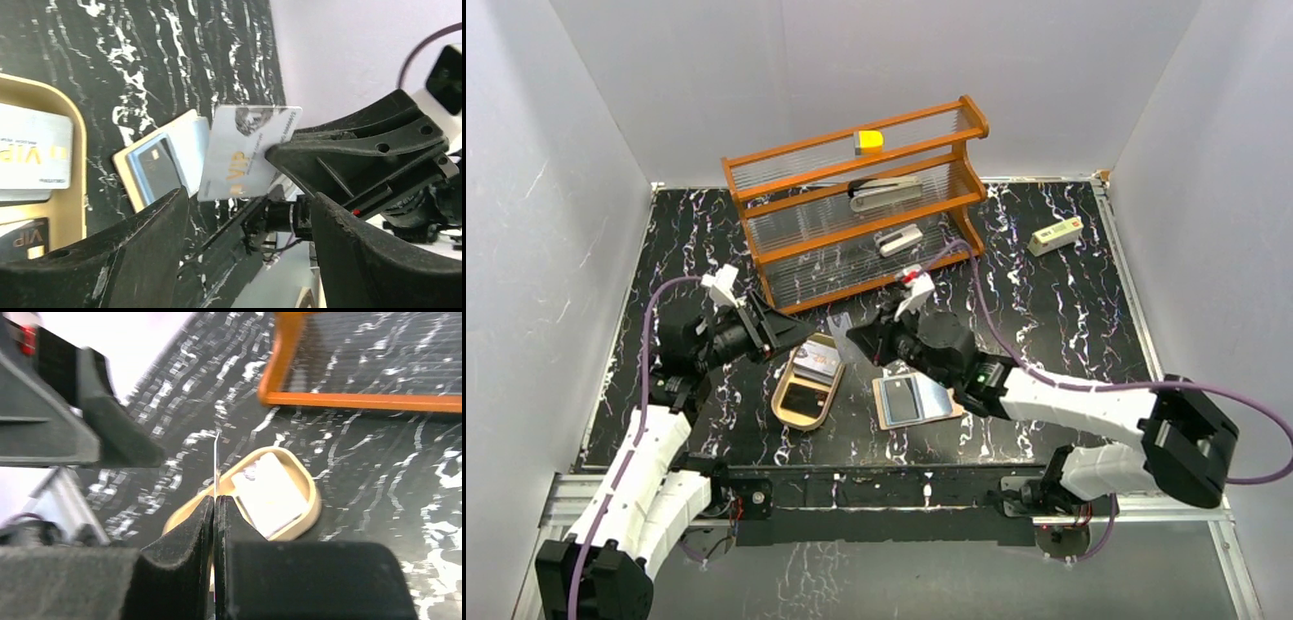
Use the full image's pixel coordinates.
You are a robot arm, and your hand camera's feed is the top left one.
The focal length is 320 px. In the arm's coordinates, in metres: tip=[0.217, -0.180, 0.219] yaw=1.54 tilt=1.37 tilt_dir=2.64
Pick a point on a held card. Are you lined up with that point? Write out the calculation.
Held card: pixel (245, 153)
Going straight down, the gripper lands at: (15, 197)
Gap right in the picture ≈ 0.040 m
Gap up in the picture ≈ 0.027 m
Picture right, in the arm's axes = (cos(yaw), sin(yaw)) = (cos(1.54), sin(1.54)) = (0.031, 1.000)
Picture up, in the arm's axes = (-sin(yaw), cos(yaw)) = (-1.000, 0.031)
Move = gap right × picture right + gap up × picture up = 0.040 × (0.031, 1.000) + 0.027 × (-1.000, 0.031) = (-0.026, 0.041) m
Target = tip + move = (0.217, -0.180) + (-0.026, 0.041) = (0.191, -0.139) m
Length of the move = √((-0.026)² + 0.041²) = 0.049 m
Lined up (within 0.02 m)? 0.049 ≥ 0.02, so no
